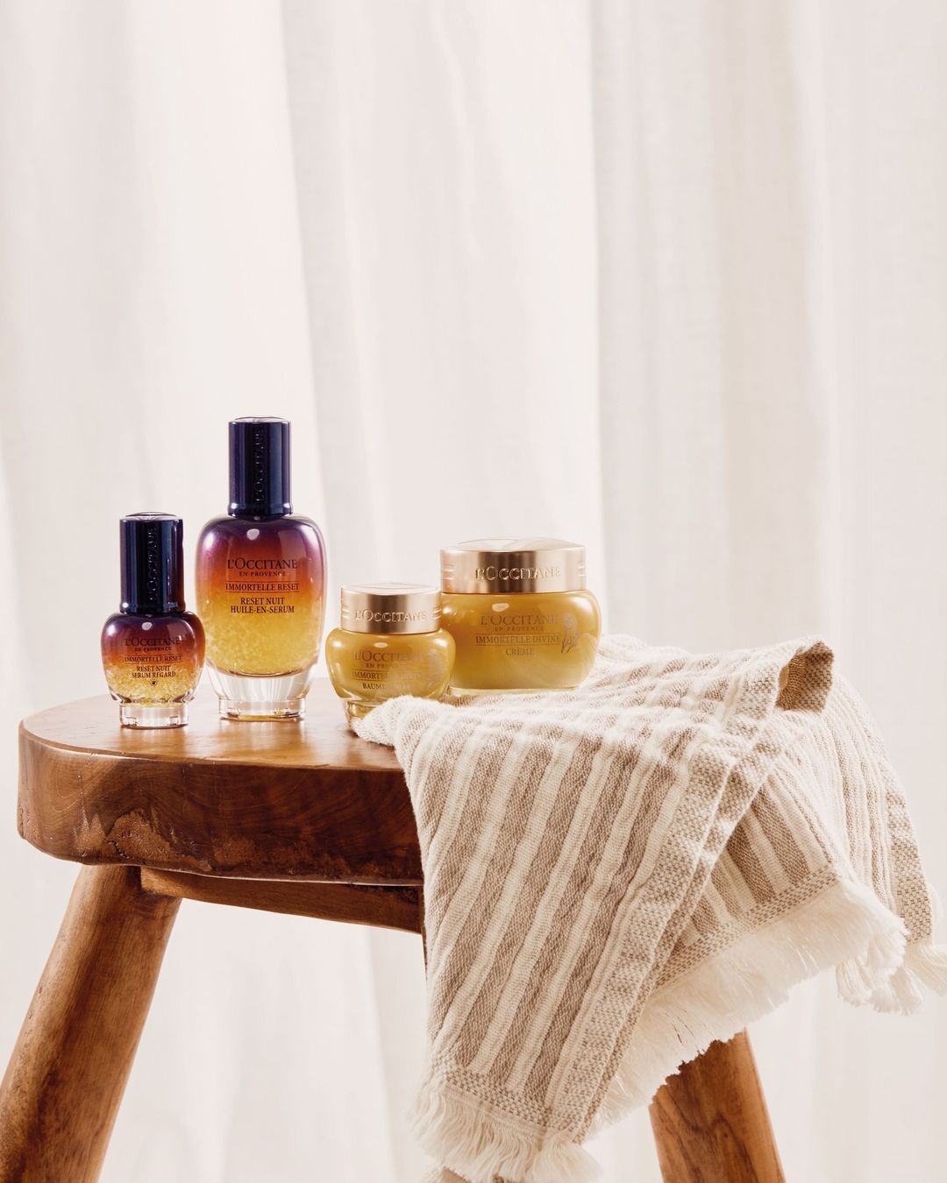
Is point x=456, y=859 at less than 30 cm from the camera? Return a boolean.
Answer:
False
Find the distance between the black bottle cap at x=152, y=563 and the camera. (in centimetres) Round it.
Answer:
77 cm
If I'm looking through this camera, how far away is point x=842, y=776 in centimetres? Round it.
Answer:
72 cm
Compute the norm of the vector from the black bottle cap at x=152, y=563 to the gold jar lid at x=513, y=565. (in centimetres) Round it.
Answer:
13 cm
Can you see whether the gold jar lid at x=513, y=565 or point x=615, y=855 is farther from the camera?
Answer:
The gold jar lid at x=513, y=565
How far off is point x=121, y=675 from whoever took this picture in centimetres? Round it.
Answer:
76 cm
